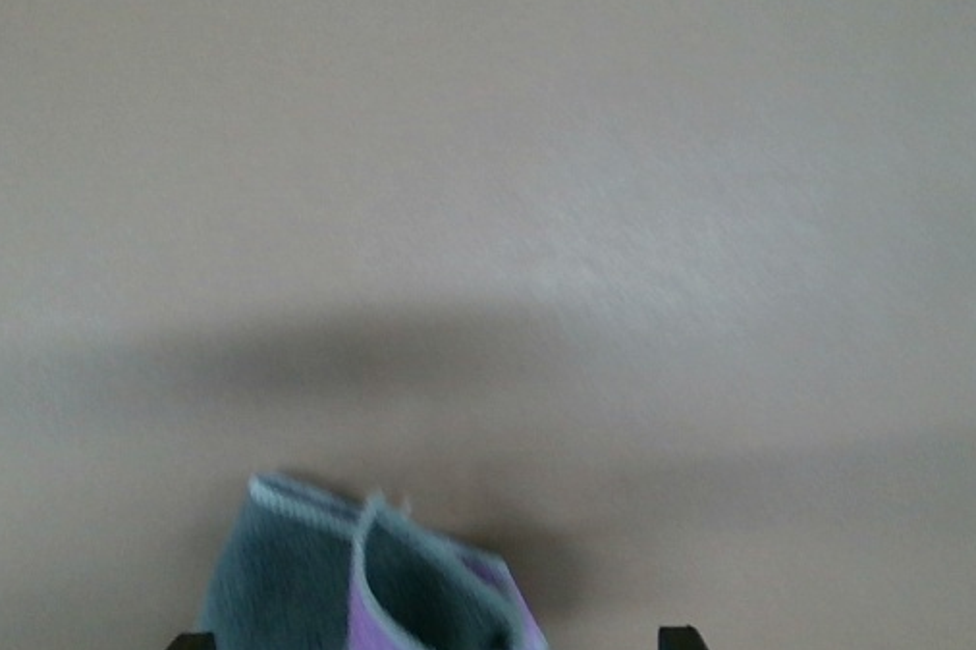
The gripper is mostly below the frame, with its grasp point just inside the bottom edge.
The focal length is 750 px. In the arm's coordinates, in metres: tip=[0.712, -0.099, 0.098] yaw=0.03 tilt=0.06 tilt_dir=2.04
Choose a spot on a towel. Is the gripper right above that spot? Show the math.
Towel: pixel (380, 645)
Spot straight below the gripper: (465, 520)
Error right in the picture ≈ -0.025 m
Error up in the picture ≈ -0.029 m
Picture right, in the arm's axes = (cos(yaw), sin(yaw)) = (cos(0.03), sin(0.03)) = (1.000, 0.030)
Picture up, in the arm's axes = (-sin(yaw), cos(yaw)) = (-0.030, 1.000)
Move = error right × picture right + error up × picture up = -0.025 × (1.000, 0.030) + (-0.029) × (-0.030, 1.000) = (-0.024, -0.030) m
New position = tip + move = (0.712, -0.099) + (-0.024, -0.030) = (0.688, -0.129) m
Length of the move = √((-0.024)² + (-0.030)²) = 0.038 m
Lined up (within 0.02 m)? 0.038 ≥ 0.02, so no
